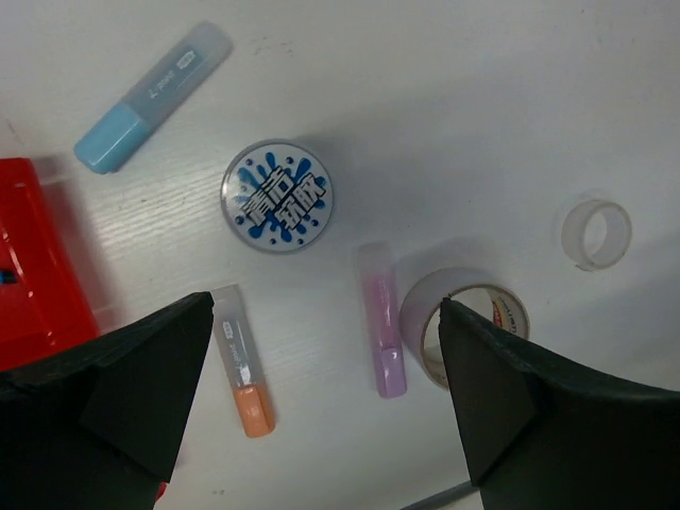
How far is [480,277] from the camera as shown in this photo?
0.307 m

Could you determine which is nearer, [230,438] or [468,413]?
[468,413]

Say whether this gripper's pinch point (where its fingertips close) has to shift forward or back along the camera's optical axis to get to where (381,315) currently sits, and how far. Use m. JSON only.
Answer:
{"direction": "forward", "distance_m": 0.165}

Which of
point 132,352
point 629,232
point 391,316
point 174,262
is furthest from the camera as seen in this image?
point 629,232

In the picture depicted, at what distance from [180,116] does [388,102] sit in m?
0.143

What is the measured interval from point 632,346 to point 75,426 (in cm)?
42.9

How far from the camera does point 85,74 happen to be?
0.262 m

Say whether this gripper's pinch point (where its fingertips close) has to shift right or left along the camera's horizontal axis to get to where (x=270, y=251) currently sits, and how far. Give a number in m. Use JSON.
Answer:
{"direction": "left", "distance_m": 0.033}

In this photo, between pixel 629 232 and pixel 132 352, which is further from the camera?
pixel 629 232

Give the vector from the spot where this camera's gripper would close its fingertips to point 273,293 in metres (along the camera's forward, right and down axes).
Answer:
(0.158, -0.043, 0.009)

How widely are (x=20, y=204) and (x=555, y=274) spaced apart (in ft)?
1.244

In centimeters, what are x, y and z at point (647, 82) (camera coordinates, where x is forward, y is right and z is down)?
(32.3, 24.1, -13.8)

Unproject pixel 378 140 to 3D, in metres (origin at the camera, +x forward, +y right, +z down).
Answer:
(0.299, 0.028, -0.084)

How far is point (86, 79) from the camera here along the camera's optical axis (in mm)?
262

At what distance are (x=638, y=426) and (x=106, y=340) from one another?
0.103 m

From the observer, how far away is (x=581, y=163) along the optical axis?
12.89 inches

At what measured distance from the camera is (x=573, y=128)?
32.1 cm

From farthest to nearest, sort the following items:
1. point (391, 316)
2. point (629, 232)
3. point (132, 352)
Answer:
point (629, 232) > point (391, 316) > point (132, 352)

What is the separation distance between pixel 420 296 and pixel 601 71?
0.222 meters

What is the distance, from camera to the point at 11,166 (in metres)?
0.234

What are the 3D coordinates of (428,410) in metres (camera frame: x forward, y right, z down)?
(0.347, 0.074, 0.127)

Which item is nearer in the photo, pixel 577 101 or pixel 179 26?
pixel 179 26

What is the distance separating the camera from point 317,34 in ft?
0.915

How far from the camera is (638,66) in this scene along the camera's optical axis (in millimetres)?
320

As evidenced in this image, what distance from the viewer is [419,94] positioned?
297mm

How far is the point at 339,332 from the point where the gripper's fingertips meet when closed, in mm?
177

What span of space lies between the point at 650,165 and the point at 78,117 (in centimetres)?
42.9
